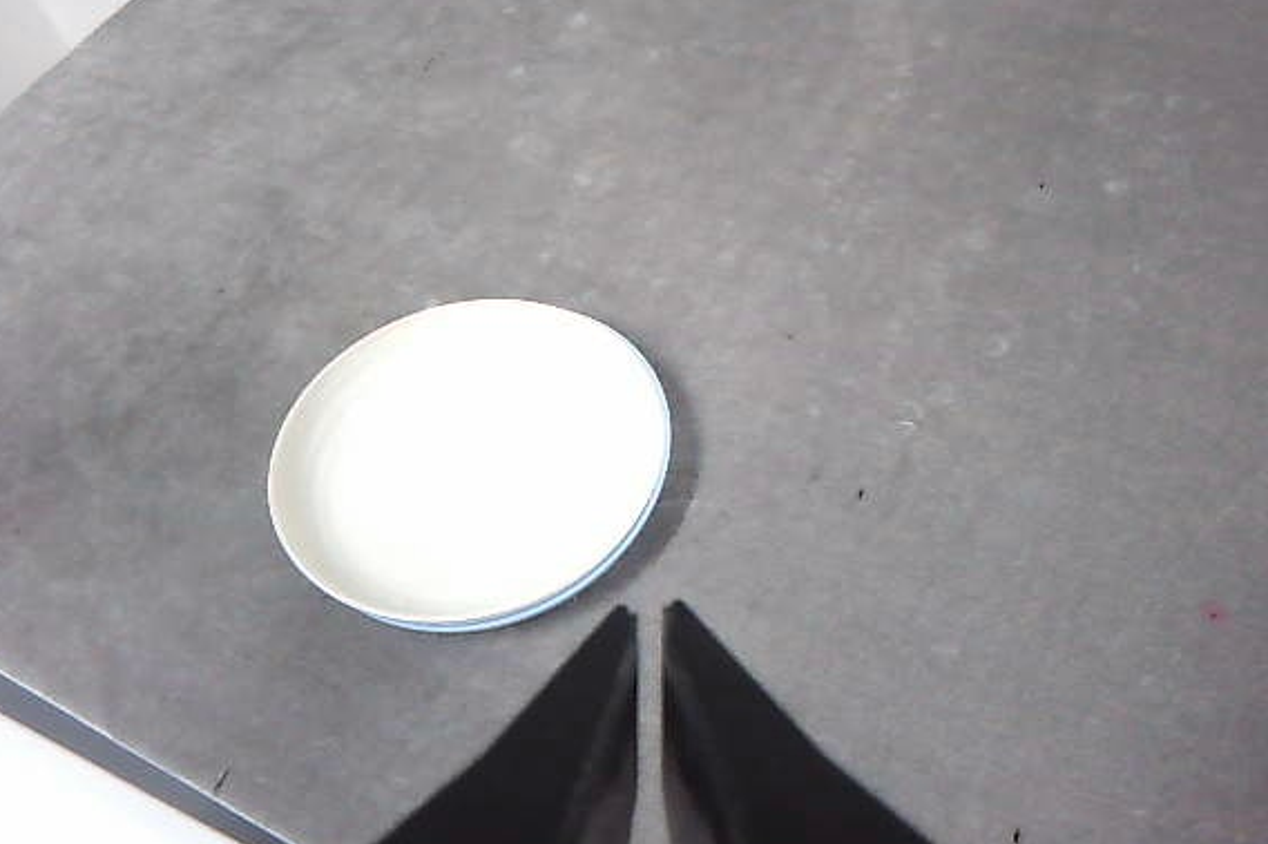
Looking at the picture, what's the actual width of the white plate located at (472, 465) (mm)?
I'd estimate 215 mm.
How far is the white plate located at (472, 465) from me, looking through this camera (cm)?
Close to 53.4 cm.
